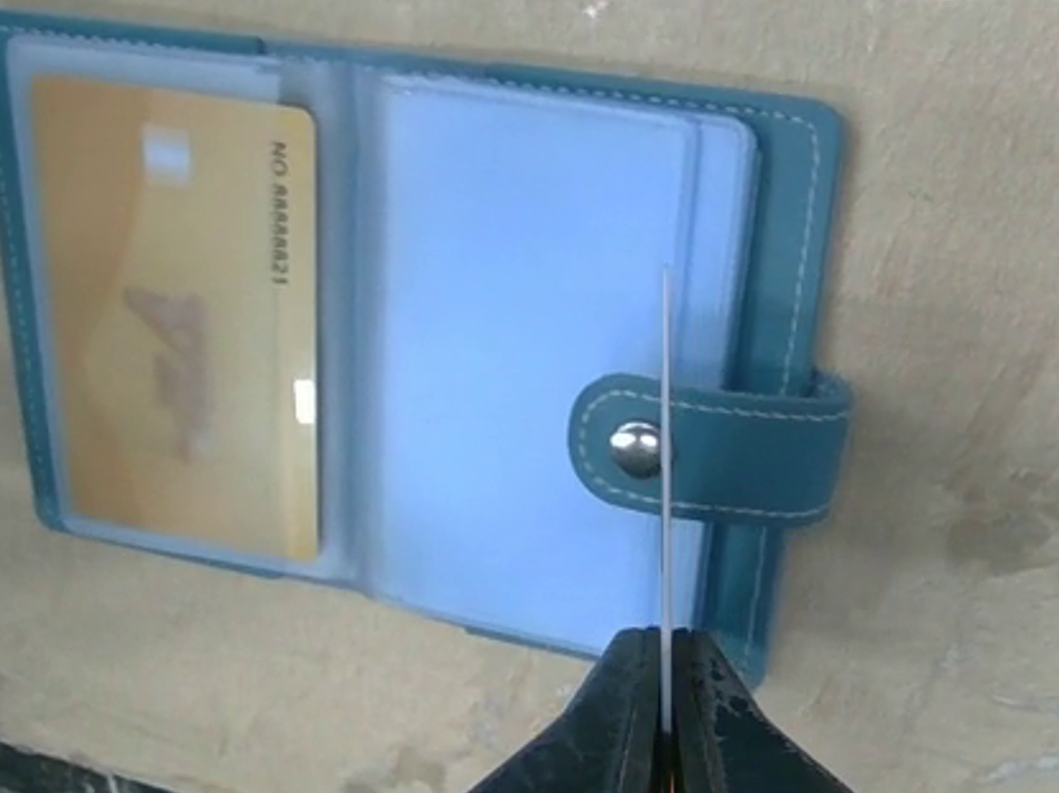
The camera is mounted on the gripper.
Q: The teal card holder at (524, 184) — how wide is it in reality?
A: 0.099 m.
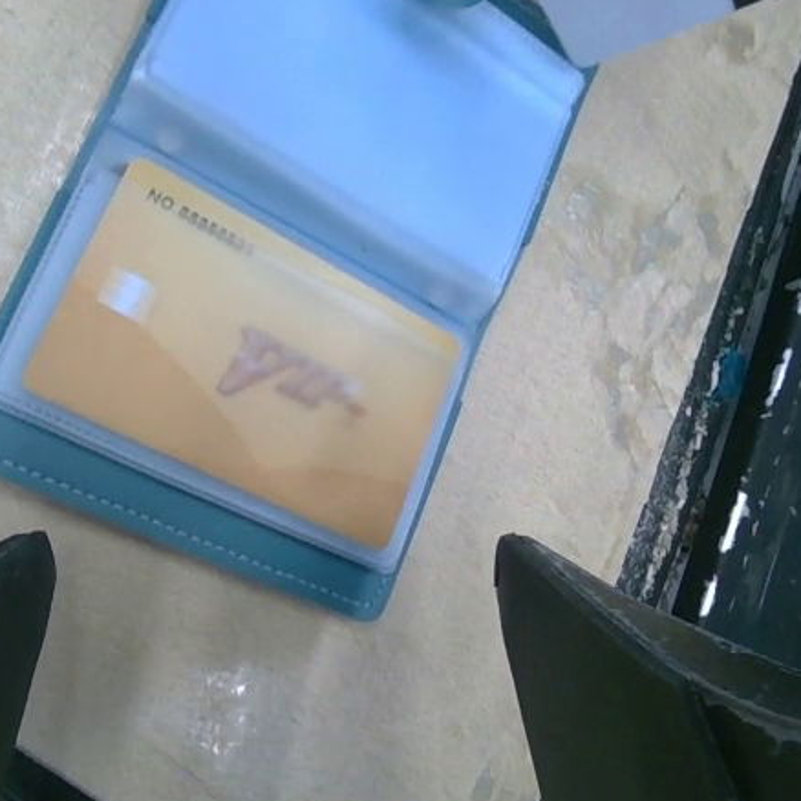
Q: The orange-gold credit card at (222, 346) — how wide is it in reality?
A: 0.054 m.
